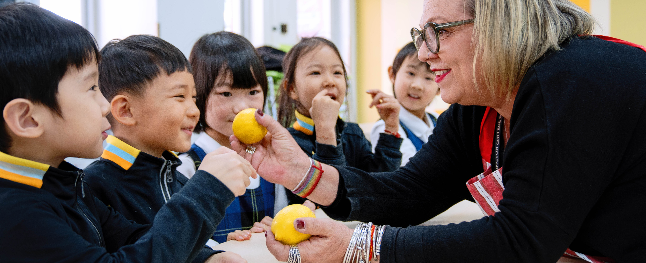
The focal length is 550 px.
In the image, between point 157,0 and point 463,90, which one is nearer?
point 463,90

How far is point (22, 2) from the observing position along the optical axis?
3.02 feet

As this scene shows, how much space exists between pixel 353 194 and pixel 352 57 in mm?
5968

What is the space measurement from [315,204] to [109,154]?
0.82 m

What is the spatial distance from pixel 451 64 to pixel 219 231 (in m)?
0.95

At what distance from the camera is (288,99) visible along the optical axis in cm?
252

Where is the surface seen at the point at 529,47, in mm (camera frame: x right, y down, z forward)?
(415, -168, 1111)

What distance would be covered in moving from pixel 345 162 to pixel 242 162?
124 centimetres

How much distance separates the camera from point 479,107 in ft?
4.53

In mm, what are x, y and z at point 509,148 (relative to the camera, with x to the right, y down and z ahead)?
(357, 32, 1066)

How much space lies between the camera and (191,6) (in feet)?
14.5

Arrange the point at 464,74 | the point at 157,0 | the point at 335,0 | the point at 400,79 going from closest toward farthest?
the point at 464,74 → the point at 400,79 → the point at 157,0 → the point at 335,0

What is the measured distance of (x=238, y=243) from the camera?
1332mm

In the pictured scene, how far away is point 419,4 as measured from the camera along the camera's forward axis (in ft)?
22.2

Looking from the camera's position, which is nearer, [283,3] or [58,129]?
[58,129]

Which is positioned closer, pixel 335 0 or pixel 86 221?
pixel 86 221

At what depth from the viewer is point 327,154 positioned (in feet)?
6.67

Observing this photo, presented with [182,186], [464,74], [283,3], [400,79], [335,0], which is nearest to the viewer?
[464,74]

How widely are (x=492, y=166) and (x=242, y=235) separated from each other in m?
0.63

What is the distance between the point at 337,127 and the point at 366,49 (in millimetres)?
5003

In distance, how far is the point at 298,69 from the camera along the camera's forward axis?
2.43 metres

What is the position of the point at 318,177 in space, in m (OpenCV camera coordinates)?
(-0.01, 0.11, 1.33)

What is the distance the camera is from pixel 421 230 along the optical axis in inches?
42.8
